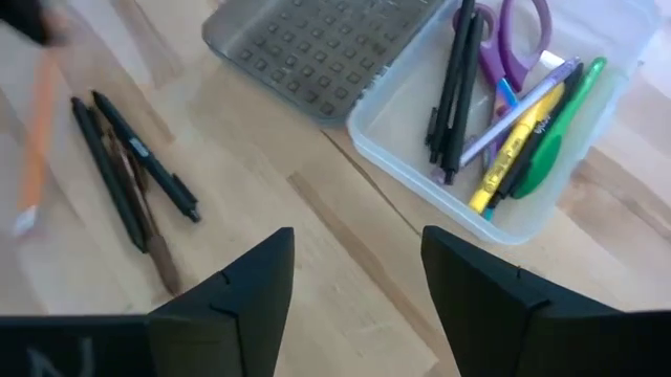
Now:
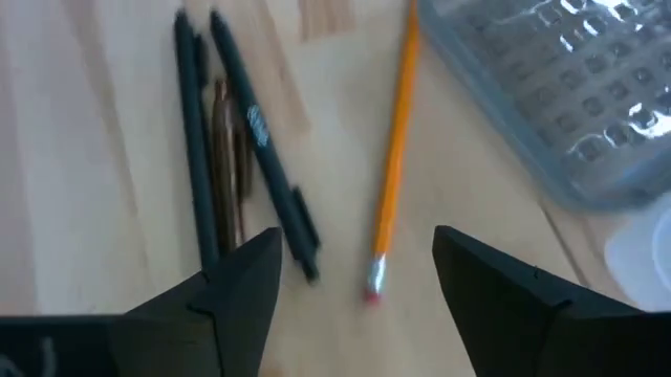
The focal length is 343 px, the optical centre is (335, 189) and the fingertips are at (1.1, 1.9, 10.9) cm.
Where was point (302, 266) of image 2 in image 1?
[189, 217]
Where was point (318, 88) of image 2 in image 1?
[173, 113]
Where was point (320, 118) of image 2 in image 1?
[180, 131]
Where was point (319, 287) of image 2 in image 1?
[203, 225]
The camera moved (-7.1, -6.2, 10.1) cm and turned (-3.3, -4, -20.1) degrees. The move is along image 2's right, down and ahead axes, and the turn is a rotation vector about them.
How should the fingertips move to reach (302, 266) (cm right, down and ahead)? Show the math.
In image 1: (189, 217)
Lens distortion: small
With the camera's turn undone = (189, 217) rotated by (3.3, 4, 20.1) degrees = (219, 151)
Shift in y = 151 − 266 = -115 px
Pixels from centre = 151 − 189 = -38 px
Depth = (focal length × move down − pixels from centre × move ahead) / shift = (343 × (-6.2) − (-38) × 10.1) / (-115) = (-2126.6 − (-383.8)) / (-115) = -1742.8 / (-115) = 15.2 cm
Right of the camera = (x − centre x) × depth / focal length = (302 − 335) × 15.2 / 343 = -1.5 cm
Down from the camera = (y − centre y) × depth / focal length = (266 − 189) × 15.2 / 343 = 3.4 cm
Offset = (right, down, depth) − fingertips = (-1.5, 3.4, 15.2) − (1.1, 1.9, 10.9) = (-2.6, 1.5, 4.3) cm
If I closed now, would that point be between the fingertips? no
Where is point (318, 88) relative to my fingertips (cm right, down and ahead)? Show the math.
In image 1: (173, 113)
Lens distortion: small
With the camera's turn undone = (173, 113) rotated by (3.3, 4, 20.1) degrees = (237, 48)
Shift in x = 237 − 318 = -81 px
Pixels from centre = 237 − 335 = -98 px
Depth = (focal length × move right − pixels from centre × move ahead) / shift = (343 × (-7.1) − (-98) × 10.1) / (-81) = (-2435.3 − (-989.8)) / (-81) = -1445.5 / (-81) = 17.8 cm
Right of the camera = (x − centre x) × depth / focal length = (318 − 335) × 17.8 / 343 = -0.9 cm
Down from the camera = (y − centre y) × depth / focal length = (88 − 189) × 17.8 / 343 = -5.2 cm
Offset = (right, down, depth) − fingertips = (-0.9, -5.2, 17.8) − (1.1, 1.9, 10.9) = (-2.0, -7.1, 6.9) cm
If I closed now, would that point be between the fingertips? no
